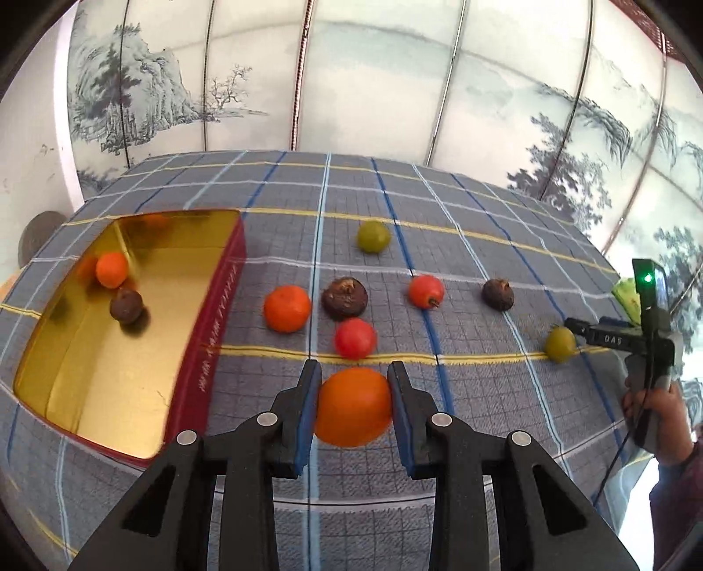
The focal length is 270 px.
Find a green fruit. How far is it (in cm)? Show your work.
Location: (372, 236)
Endpoints: (357, 233), (389, 241)
Apparent size = √((389 − 357)² + (241 − 233)²) = 33 px
True size ≈ 3.6 cm
Depth = focal length × true size ÷ apparent size = 270 × 3.6 ÷ 33 = 29.5 cm
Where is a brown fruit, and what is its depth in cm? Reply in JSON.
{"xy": [496, 292], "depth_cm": 25.7}
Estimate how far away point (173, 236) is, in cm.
25.5
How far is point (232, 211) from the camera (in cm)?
24.4
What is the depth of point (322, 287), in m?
0.254
